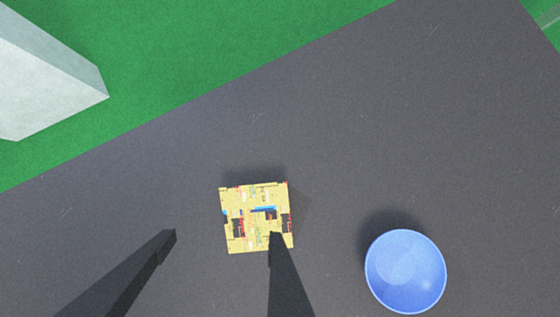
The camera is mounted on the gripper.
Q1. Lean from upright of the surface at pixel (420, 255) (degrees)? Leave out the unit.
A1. 51

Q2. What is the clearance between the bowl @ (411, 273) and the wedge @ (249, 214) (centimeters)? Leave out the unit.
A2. 9

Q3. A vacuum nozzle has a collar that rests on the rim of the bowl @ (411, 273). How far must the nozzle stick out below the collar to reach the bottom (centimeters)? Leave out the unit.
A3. 3

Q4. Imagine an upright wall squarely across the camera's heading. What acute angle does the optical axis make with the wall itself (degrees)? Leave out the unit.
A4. 8

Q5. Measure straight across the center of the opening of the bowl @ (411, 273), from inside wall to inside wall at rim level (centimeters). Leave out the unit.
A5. 9

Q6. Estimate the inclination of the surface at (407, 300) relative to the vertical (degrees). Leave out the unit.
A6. 40

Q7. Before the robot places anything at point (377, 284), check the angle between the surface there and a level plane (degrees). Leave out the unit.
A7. 44

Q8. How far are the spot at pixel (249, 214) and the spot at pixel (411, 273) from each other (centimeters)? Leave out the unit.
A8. 22

